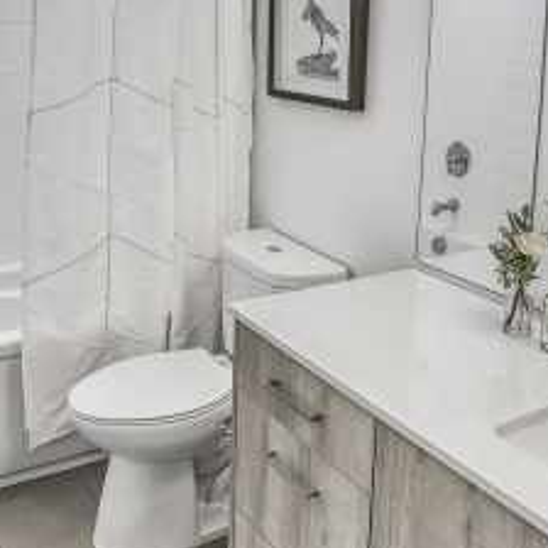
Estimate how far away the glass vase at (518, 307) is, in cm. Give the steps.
Edge pixels: (521, 285), (515, 334)
Actual size ≈ 10.4 cm
Size in the image = √((521 - 515)² + (334 - 285)²) = 49 px
Focal length ≈ 820 px
Distance from the camera = focal length · actual size / size in the image = 820 · 10.4 / 49 = 174.0 cm
